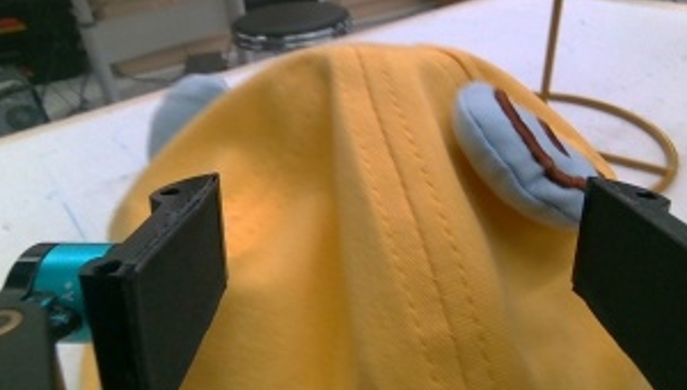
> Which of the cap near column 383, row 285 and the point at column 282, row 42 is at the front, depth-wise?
The cap near column 383, row 285
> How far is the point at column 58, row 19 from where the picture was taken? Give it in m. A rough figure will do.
Approx. 2.33 m
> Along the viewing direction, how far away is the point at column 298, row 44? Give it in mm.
Approx. 1198 mm
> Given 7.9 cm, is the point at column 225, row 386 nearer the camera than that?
No
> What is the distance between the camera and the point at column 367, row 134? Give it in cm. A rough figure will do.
Approx. 11 cm
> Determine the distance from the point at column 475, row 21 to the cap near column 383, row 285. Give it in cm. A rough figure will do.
Approx. 55 cm
